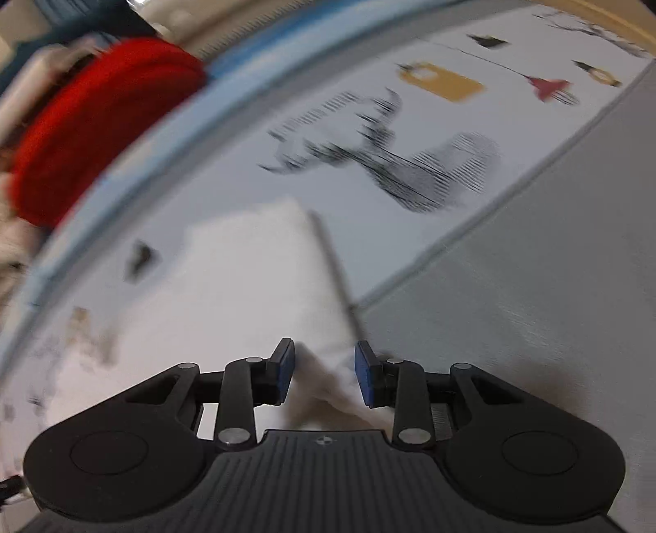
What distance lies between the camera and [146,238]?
1.223 feet

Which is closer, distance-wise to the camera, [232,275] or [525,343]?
[525,343]

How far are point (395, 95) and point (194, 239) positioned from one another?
0.294 metres

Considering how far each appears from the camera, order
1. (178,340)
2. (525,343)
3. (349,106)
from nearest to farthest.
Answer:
(525,343), (178,340), (349,106)

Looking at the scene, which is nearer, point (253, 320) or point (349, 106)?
point (253, 320)

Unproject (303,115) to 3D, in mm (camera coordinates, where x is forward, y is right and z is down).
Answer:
(369, -28, -213)

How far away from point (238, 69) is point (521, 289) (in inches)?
27.79

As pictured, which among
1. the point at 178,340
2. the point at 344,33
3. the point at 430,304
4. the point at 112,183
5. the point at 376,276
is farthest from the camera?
the point at 112,183

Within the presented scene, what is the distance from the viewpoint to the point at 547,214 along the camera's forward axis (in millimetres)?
191

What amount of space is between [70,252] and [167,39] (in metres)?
0.842

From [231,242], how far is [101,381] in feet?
0.785

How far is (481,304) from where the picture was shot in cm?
18.4

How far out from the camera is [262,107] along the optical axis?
426mm

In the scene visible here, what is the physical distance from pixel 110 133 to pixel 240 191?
1.472 ft

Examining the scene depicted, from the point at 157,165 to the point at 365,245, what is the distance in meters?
0.417

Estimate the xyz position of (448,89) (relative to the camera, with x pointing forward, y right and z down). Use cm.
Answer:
(30.0, 14.9, -22.5)

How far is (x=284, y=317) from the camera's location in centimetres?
23.4

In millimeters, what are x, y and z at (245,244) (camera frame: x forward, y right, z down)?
(289, -77, -30)

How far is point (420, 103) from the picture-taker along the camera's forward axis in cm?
30.2

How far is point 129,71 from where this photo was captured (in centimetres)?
42.4

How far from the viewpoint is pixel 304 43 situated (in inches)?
18.57

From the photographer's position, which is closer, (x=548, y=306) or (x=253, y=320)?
(x=548, y=306)

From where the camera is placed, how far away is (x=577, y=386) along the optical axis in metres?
0.133
